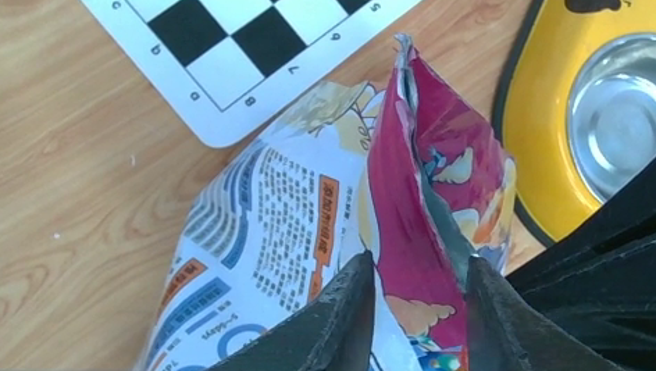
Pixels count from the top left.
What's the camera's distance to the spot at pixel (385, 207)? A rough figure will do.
Its depth is about 151 millimeters.
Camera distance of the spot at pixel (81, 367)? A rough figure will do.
I'd estimate 397 millimeters.
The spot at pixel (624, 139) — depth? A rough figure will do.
437 millimeters, roughly.
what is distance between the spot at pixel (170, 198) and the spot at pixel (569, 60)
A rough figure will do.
Close to 284 millimeters.
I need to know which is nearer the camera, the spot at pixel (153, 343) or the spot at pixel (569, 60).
It looks like the spot at pixel (153, 343) is nearer.
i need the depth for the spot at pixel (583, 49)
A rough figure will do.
Its depth is about 399 millimeters.
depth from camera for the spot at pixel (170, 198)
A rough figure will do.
The spot at pixel (170, 198) sits about 408 millimeters away.
